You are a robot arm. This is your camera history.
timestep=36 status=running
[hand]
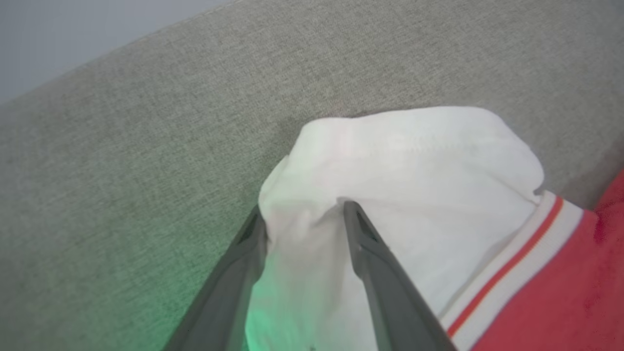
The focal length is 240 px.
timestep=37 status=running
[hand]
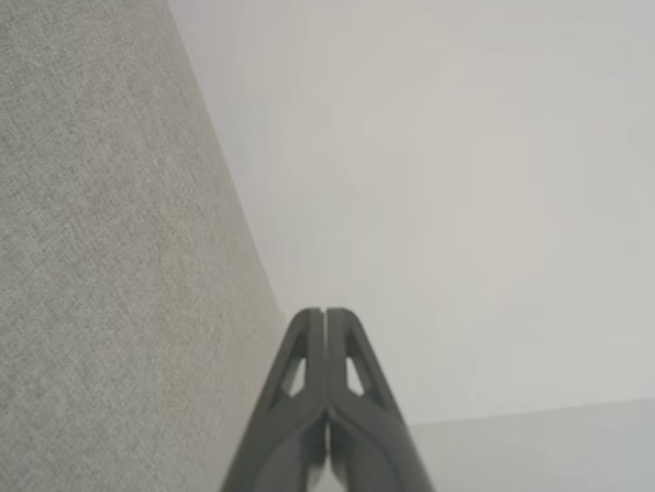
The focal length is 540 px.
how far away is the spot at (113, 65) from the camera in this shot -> 10.3 in.
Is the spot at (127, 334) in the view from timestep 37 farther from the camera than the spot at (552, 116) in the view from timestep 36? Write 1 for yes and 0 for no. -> 1
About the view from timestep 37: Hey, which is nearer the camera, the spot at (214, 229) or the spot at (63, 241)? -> The spot at (63, 241).
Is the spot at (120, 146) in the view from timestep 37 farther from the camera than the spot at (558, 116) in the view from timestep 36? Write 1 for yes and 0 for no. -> 1
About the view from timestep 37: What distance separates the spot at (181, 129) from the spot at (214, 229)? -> 2.6 in.
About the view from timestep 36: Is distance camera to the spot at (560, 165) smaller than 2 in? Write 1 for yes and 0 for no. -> 0
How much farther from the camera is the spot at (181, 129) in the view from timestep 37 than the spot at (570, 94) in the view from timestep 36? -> 7.6 in.
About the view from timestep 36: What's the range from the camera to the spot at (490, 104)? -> 5.1 in.
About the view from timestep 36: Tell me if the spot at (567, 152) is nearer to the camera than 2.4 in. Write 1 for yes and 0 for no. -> 0
